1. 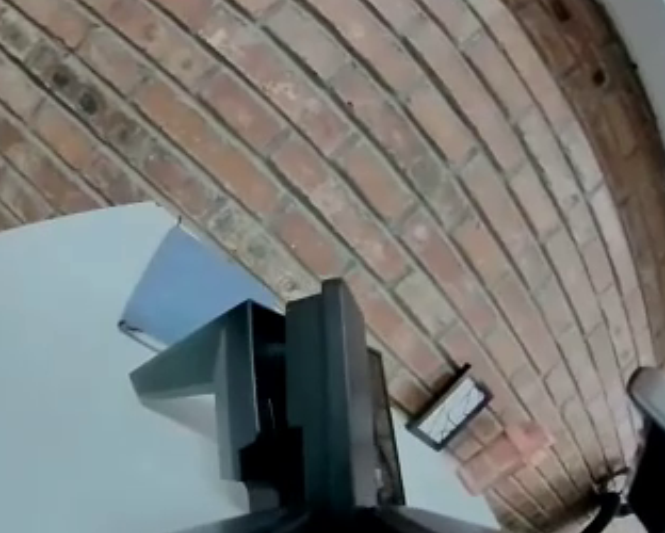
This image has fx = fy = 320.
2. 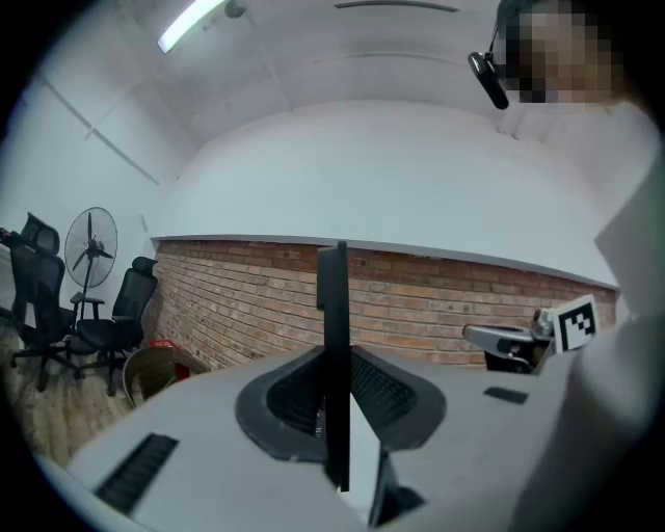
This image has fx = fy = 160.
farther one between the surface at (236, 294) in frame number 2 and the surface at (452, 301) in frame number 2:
the surface at (236, 294) in frame number 2
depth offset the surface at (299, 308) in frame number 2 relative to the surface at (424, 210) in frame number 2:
12.5 cm
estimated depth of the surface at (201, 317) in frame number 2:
88.8 cm
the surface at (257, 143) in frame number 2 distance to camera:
115.9 cm
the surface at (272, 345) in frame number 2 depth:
73.8 cm
